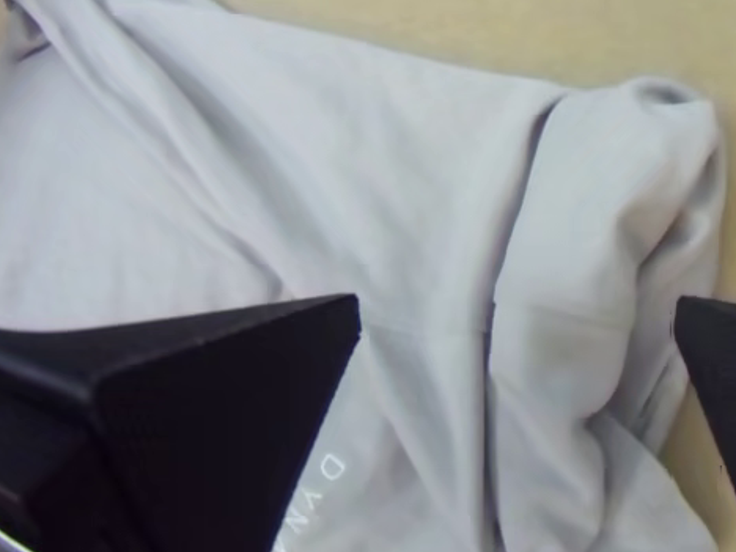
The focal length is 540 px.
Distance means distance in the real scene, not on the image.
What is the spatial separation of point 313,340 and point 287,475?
0.026 meters

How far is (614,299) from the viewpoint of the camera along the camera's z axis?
0.171 m

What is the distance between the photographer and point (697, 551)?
0.160 meters

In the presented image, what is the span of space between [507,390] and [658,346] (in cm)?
5.9

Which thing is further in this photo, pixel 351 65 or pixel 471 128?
pixel 351 65

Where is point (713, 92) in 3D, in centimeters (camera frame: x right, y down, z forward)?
(14.8, -7.8, 19.0)

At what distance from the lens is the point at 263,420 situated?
0.085 metres

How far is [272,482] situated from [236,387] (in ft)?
0.072

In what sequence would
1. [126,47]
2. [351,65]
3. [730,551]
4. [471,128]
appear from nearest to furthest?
[730,551] < [471,128] < [351,65] < [126,47]

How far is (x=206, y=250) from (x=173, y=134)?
0.076 m

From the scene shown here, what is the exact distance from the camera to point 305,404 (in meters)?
0.098

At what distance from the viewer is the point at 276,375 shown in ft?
0.288

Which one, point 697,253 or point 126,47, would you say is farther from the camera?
point 126,47

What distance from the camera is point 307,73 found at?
10.21 inches

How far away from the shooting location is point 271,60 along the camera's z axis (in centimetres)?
26.9

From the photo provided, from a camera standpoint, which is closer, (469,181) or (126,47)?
(469,181)

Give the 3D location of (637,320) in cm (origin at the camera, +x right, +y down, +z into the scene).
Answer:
(9.7, 1.9, 18.2)

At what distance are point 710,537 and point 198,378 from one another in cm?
19.2

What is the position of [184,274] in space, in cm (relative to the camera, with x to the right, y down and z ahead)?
(-9.2, 0.2, 25.9)

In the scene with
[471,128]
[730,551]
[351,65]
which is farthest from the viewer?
[351,65]

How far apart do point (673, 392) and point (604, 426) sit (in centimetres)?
2.9

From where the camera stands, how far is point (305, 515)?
0.215m

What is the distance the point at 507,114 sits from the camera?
0.212 m
